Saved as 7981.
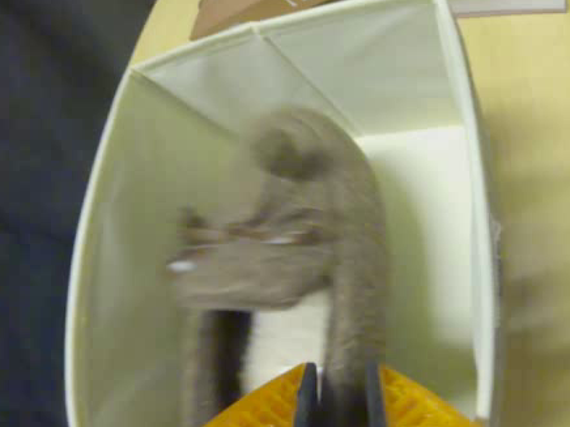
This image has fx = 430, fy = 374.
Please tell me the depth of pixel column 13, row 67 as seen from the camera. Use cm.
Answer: 54.6
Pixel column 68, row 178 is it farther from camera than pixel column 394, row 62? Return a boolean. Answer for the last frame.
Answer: True
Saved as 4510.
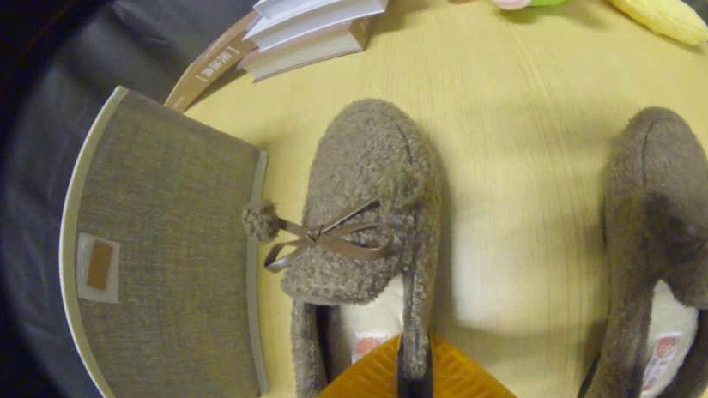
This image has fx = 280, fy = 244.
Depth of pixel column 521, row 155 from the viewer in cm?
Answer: 17.3
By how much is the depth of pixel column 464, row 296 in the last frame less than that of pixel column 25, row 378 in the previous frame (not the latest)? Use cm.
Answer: 35.9
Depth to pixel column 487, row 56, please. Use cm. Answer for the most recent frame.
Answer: 21.6
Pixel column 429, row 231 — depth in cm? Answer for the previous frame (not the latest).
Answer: 27.9
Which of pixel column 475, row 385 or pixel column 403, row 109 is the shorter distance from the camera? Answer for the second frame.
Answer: pixel column 475, row 385
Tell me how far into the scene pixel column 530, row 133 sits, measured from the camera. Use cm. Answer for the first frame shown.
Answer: 27.8
